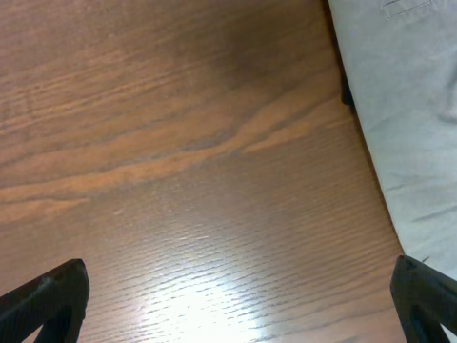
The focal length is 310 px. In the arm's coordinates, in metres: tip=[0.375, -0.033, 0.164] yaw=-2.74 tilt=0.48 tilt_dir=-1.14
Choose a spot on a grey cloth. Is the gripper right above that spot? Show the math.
Grey cloth: pixel (444, 61)
Where the gripper would land: (240, 220)
Error right in the picture ≈ 0.150 m
Error up in the picture ≈ 0.124 m
Picture right, in the arm's axes = (cos(yaw), sin(yaw)) = (cos(-2.74), sin(-2.74)) = (-0.920, -0.391)
Picture up, in the arm's axes = (-sin(yaw), cos(yaw)) = (0.391, -0.920)
Move = error right * picture right + error up * picture up = 0.150 * (-0.920, -0.391) + 0.124 * (0.391, -0.920) = (-0.090, -0.173) m
Goal = tip + move = (0.375, -0.033) + (-0.090, -0.173) = (0.285, -0.206) m
Length of the move = sqrt((-0.090)^2 + (-0.173)^2) = 0.195 m
Lined up (within 0.02 m)? 0.195 >= 0.02, so no
